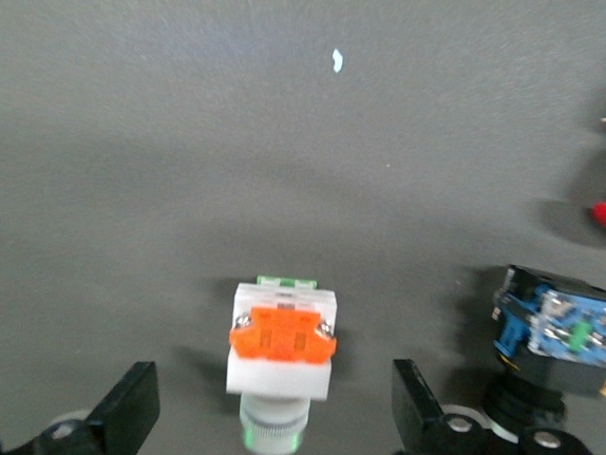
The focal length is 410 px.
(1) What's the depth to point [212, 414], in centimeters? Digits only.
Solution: 18.4
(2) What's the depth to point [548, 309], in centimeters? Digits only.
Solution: 14.2
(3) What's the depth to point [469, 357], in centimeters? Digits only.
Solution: 17.9
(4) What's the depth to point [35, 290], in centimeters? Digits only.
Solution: 16.6
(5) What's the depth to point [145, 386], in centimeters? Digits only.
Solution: 14.0
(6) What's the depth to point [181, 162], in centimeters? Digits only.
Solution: 15.4
